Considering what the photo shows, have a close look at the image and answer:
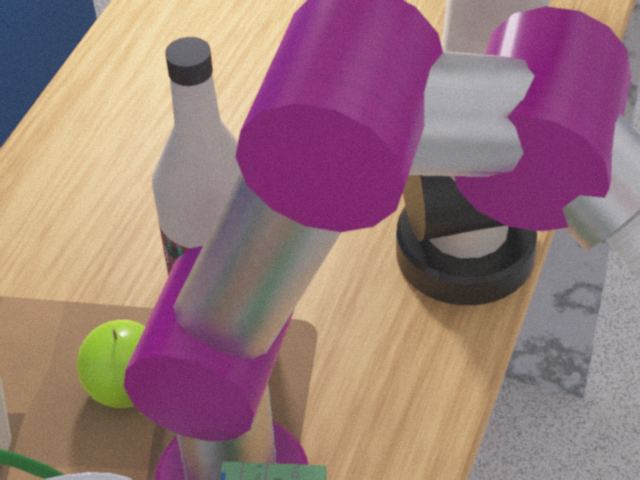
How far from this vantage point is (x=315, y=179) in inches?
26.69

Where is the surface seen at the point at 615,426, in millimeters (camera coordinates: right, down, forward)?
(436, 275, 2047)

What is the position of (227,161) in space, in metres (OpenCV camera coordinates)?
(-0.064, -0.054, 0.953)

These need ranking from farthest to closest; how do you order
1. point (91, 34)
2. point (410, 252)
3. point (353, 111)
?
point (91, 34)
point (410, 252)
point (353, 111)

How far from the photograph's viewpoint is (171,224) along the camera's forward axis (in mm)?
980

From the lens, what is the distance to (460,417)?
1.064m

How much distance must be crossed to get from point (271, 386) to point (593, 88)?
0.443m

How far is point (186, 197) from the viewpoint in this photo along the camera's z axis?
95.7 centimetres

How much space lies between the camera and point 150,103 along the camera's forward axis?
1.320m

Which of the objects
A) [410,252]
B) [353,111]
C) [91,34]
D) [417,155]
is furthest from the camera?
[91,34]

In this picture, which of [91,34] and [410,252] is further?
[91,34]

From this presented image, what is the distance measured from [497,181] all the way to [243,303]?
16.0 centimetres

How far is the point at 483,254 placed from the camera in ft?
3.698

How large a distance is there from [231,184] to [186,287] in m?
0.145

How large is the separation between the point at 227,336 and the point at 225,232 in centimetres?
8.0

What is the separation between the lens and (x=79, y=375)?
1.058 meters

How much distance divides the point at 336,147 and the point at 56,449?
0.495 m

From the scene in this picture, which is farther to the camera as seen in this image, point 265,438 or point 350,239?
point 350,239

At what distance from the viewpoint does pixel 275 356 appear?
2.866 feet

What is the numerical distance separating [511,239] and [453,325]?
0.283 feet

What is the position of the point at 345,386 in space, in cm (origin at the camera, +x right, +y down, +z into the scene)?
(2.0, 11.5, 108.8)

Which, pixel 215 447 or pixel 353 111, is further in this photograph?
pixel 215 447

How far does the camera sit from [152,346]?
0.838 m
